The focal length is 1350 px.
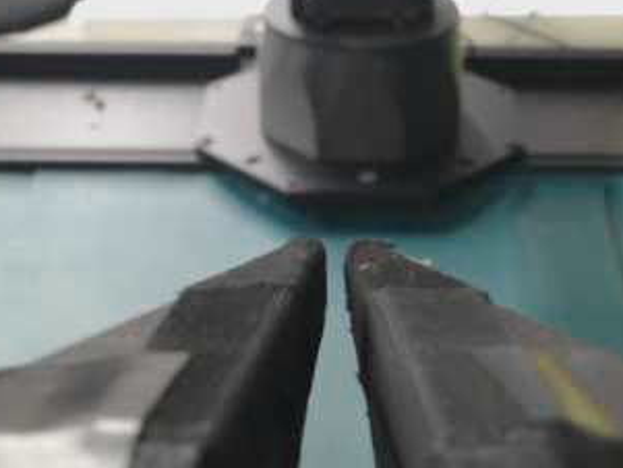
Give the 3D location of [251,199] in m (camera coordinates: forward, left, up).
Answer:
(0.753, 0.033, 0.019)

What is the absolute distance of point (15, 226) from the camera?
72.6cm

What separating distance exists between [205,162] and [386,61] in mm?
141

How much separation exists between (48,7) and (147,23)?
632mm

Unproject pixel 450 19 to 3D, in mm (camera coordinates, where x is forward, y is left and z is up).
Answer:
(702, -73, 112)

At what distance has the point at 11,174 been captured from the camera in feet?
2.538

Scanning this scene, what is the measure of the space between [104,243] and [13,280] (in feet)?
0.180

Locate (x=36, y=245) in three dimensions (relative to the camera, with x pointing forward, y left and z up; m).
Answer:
(0.710, 0.144, -0.006)

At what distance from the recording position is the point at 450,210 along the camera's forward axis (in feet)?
2.394

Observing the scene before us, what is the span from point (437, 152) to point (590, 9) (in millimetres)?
367

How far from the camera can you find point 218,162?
2.484 feet

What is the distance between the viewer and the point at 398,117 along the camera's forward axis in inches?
27.85

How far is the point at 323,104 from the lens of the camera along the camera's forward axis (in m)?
0.705

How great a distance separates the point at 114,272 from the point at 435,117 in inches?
7.43

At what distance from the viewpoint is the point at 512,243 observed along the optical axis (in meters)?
0.700

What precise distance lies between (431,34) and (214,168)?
15.8 cm

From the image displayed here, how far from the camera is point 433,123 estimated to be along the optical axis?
0.723 meters

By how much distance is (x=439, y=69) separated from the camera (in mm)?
706
